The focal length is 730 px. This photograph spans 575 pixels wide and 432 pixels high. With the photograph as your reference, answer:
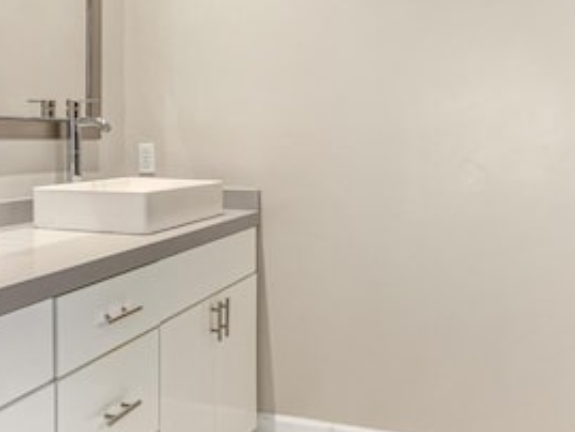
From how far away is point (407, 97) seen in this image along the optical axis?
2187 mm

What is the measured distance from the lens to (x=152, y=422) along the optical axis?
1731 millimetres

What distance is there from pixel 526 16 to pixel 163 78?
118cm

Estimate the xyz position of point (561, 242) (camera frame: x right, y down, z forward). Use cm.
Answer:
(78, 7, 211)

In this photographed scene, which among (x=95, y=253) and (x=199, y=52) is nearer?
(x=95, y=253)

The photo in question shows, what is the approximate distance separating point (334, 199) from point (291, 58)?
1.53 ft

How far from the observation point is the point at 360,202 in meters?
2.28

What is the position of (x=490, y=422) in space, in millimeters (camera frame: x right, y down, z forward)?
(599, 600, 2239)

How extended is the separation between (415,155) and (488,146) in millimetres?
213

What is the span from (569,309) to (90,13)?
171 centimetres

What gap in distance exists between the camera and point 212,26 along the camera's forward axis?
2.36 m

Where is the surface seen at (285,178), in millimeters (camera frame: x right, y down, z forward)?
(-7, -125, 2350)

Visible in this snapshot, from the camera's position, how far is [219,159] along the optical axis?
2.41m

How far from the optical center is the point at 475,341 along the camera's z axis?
2221 millimetres

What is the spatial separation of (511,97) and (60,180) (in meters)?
1.36

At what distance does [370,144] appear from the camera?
7.35ft

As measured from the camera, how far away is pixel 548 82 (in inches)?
81.0

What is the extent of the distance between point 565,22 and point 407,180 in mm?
638

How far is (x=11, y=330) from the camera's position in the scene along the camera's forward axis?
4.07ft

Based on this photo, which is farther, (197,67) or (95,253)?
(197,67)
